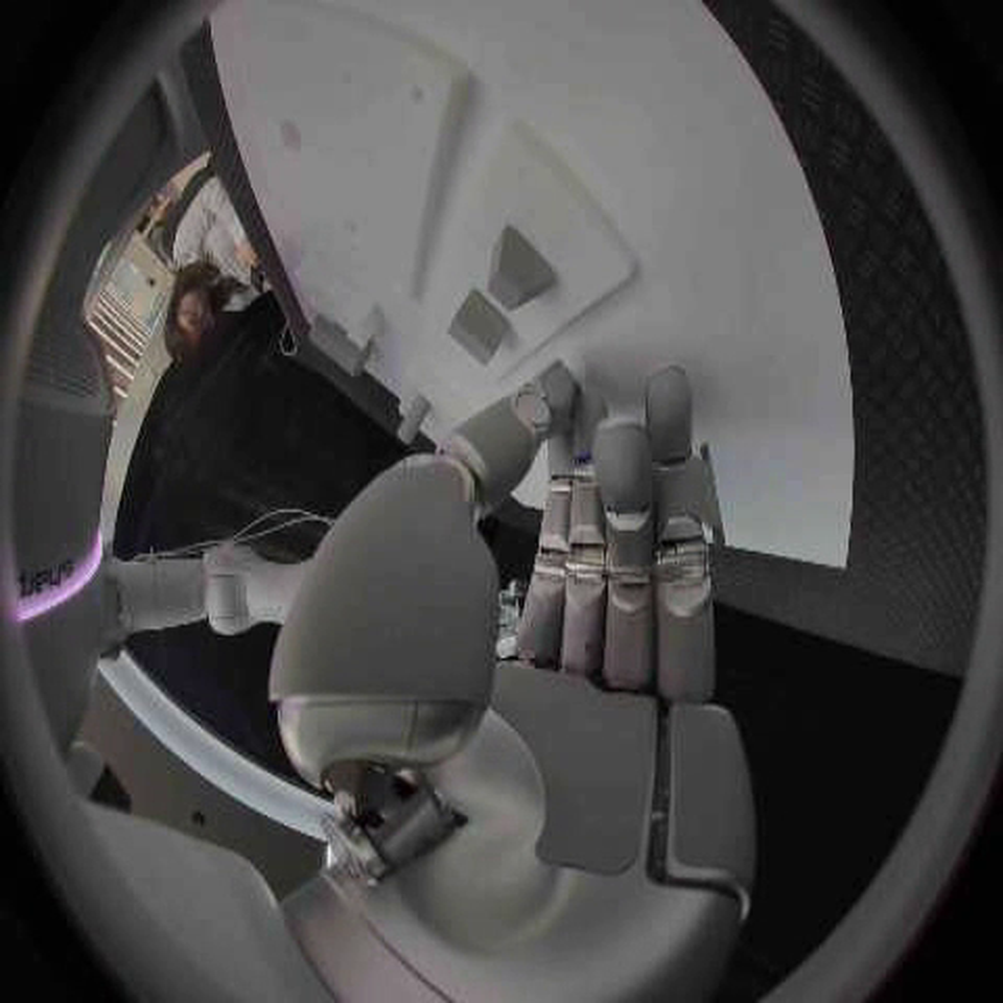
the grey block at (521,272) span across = 2 cm
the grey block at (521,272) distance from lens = 8 cm
